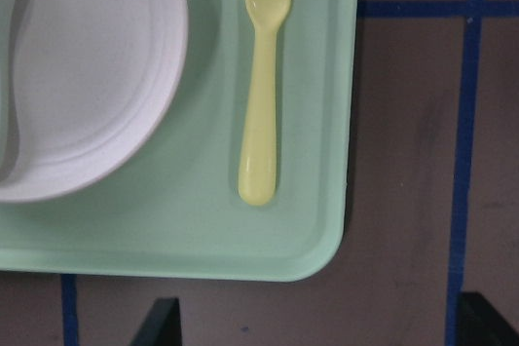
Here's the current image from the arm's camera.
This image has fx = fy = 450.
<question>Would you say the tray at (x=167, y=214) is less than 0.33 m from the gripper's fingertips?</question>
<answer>yes</answer>
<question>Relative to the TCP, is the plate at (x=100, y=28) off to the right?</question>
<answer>no</answer>
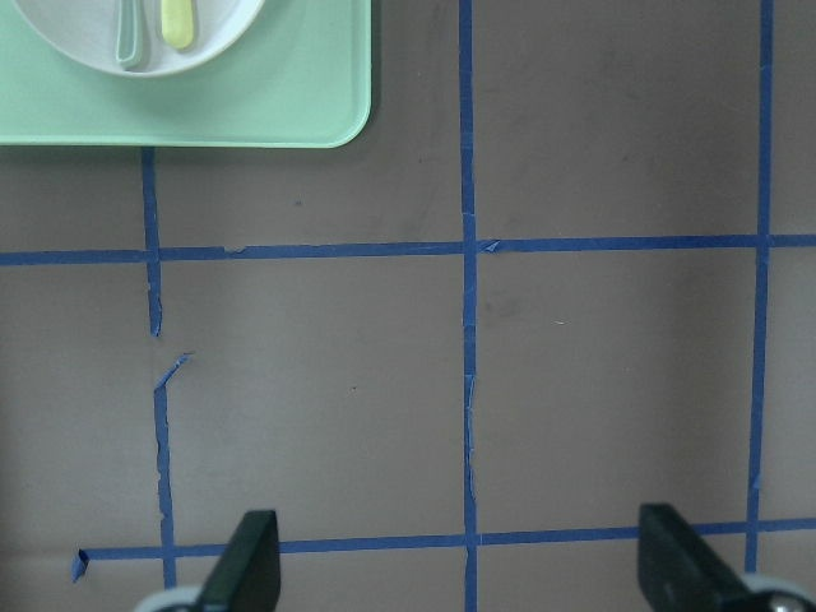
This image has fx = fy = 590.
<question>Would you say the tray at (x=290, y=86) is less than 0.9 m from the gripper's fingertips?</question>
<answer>yes</answer>
